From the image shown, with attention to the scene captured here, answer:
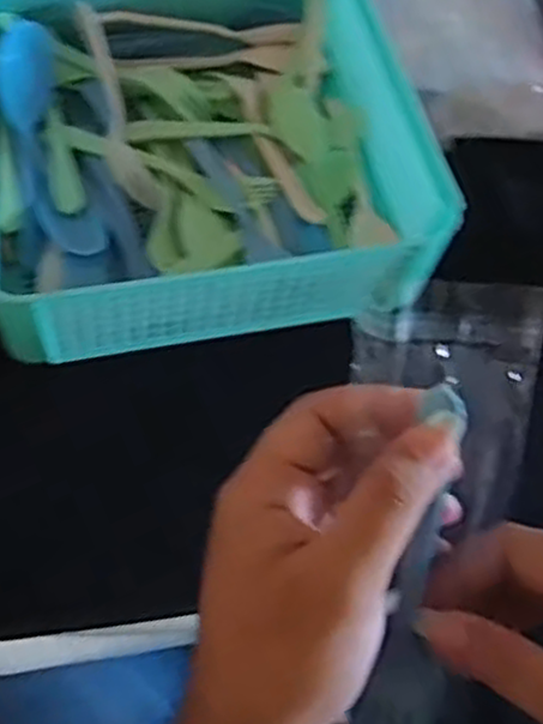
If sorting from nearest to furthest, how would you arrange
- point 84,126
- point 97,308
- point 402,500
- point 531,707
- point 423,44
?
point 402,500 < point 531,707 < point 97,308 < point 84,126 < point 423,44

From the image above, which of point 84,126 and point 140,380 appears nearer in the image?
point 140,380

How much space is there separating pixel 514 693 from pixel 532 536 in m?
0.053

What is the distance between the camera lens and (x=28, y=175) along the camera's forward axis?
483 millimetres

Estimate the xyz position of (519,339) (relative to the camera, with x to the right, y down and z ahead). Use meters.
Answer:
(0.080, -0.008, 0.281)

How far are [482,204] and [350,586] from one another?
0.346 meters

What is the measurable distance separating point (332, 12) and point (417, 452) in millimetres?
369

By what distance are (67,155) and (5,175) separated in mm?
40

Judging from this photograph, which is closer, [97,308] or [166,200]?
[97,308]

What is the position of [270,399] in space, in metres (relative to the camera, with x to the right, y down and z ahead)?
(-0.001, 0.021, 0.480)

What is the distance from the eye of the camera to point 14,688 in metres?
0.436

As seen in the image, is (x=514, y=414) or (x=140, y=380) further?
(x=140, y=380)

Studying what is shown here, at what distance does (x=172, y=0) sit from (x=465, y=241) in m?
0.247

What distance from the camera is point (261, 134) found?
0.513m

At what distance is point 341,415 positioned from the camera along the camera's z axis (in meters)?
0.306

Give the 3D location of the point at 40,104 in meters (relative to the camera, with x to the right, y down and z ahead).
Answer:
(-0.143, -0.160, 0.504)

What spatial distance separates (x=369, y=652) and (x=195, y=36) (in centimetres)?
41.9

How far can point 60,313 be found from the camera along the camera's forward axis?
1.337ft

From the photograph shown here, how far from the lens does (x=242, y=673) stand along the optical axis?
0.890ft

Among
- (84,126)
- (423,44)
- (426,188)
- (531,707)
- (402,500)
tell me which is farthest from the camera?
(423,44)

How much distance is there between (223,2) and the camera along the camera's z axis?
543 millimetres

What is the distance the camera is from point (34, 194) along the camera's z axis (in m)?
0.477

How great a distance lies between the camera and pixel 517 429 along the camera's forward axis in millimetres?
289
